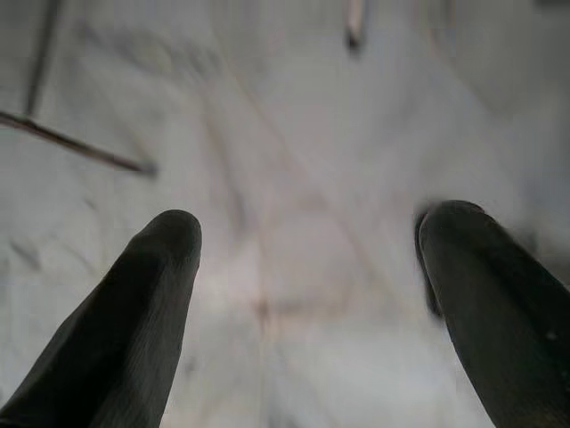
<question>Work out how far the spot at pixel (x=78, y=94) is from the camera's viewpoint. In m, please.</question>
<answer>Approximately 0.82 meters</answer>
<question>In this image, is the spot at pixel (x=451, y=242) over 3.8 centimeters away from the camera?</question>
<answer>Yes</answer>
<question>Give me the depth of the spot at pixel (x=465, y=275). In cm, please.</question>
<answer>Approximately 8 centimeters</answer>
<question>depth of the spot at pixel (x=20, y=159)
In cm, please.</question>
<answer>Approximately 85 centimeters</answer>
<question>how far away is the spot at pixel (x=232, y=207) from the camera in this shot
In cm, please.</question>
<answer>Approximately 67 centimeters</answer>
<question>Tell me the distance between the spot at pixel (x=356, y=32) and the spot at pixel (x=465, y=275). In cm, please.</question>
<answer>Approximately 57 centimeters</answer>
